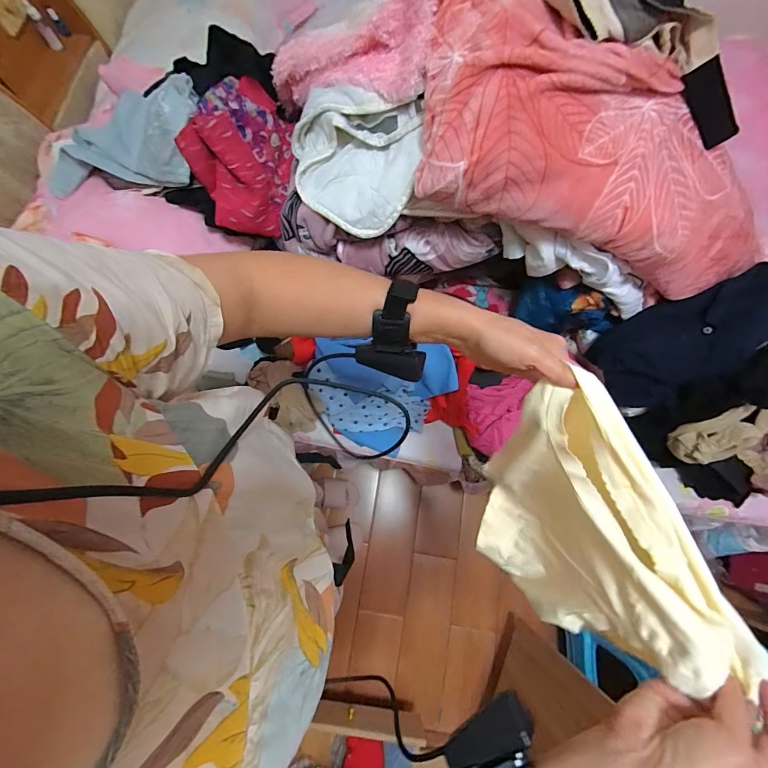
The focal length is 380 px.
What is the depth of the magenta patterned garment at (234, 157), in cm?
66.5
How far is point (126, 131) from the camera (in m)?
0.642
